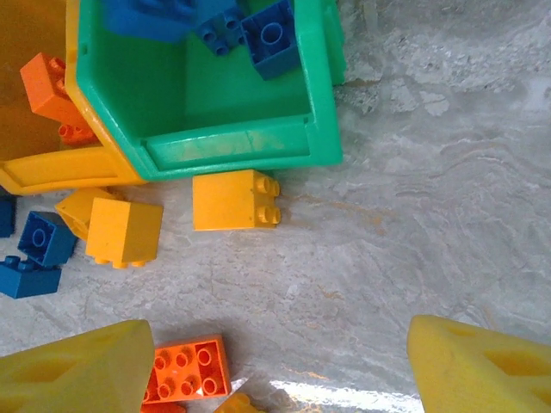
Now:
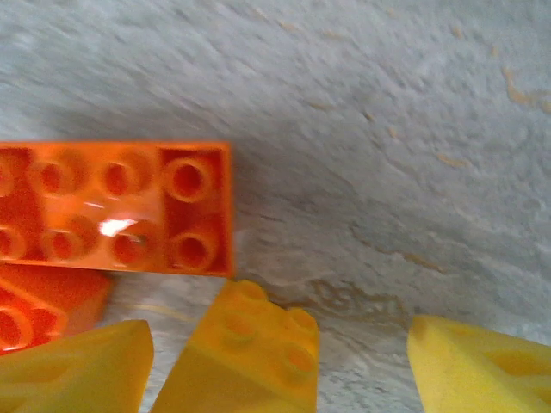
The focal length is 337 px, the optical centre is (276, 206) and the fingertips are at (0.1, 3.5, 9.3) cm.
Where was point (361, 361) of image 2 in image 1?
out of view
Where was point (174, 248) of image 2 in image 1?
[203, 385]
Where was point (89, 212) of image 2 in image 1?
[173, 375]
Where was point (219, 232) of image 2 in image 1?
[220, 376]
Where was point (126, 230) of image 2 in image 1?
[185, 380]
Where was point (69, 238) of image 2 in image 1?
[167, 388]
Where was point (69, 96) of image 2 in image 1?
[163, 324]
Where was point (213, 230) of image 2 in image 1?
[217, 375]
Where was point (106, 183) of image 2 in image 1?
[177, 362]
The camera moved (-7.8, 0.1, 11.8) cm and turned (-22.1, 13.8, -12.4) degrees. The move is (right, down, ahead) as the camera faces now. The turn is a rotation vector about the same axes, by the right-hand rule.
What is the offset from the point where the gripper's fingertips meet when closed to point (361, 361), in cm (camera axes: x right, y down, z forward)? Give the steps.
In image 1: out of view, so can't triangulate
Estimated depth ≈ 10.1 cm
Right of the camera = (x - centre x) * depth / focal length = (361 - 276) * 10.1 / 337 = 2.5 cm
Down from the camera = (y - centre y) * depth / focal length = (361 - 206) * 10.1 / 337 = 4.6 cm
Offset = (right, down, depth) - fingertips = (2.5, 4.6, 10.1) - (0.1, 3.5, 9.3) = (2.4, 1.1, 0.8) cm
Between the fingers? maybe
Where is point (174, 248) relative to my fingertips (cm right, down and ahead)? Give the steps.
In image 1: (203, 385)
Lens distortion: small
With the camera's turn undone = (203, 385) rotated by (22.1, -13.8, 12.4) degrees = (101, 223)
Disparity in x = 101 - 174 = -73 px
Pixels from centre = 101 - 276 = -175 px
Depth = (focal length * move right - pixels from centre * move ahead) / disparity = (337 * (-7.8) - (-175) * 11.8) / (-73) = (-2628.6 - (-2065)) / (-73) = -563.6 / (-73) = 7.7 cm
Right of the camera = (x - centre x) * depth / focal length = (174 - 276) * 7.7 / 337 = -2.3 cm
Down from the camera = (y - centre y) * depth / focal length = (248 - 206) * 7.7 / 337 = 1.0 cm
Offset = (right, down, depth) - fingertips = (-2.3, 1.0, 7.7) - (0.1, 3.5, 9.3) = (-2.4, -2.5, -1.6) cm
Between the fingers? no
